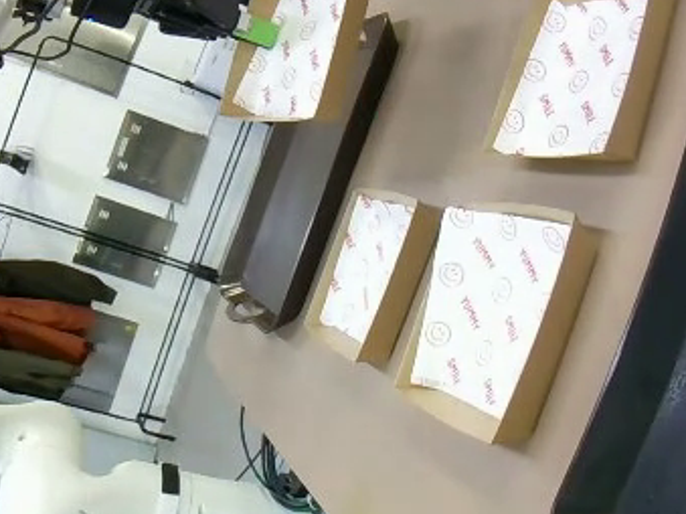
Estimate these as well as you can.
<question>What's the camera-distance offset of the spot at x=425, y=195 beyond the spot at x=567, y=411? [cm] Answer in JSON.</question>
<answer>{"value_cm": 23.8}</answer>
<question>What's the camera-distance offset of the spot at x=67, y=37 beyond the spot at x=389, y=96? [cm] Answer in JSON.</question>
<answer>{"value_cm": 299.8}</answer>
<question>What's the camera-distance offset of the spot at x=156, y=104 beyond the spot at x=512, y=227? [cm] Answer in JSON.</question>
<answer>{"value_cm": 357.2}</answer>
